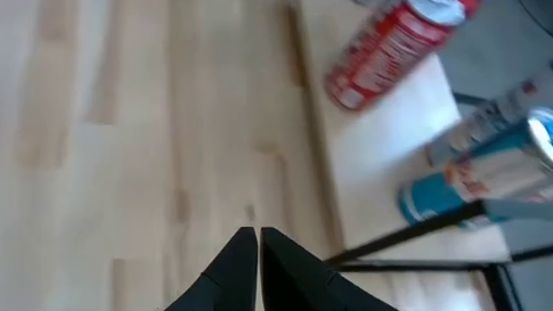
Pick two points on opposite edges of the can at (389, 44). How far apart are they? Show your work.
Physical size ≈ 5.6 cm
Edges: (365, 24), (414, 65)
Size in the image = √((414 − 365)² + (65 − 24)²) = 64 px
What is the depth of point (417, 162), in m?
0.40
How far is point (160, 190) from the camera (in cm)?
34.4
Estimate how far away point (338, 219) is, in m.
0.34
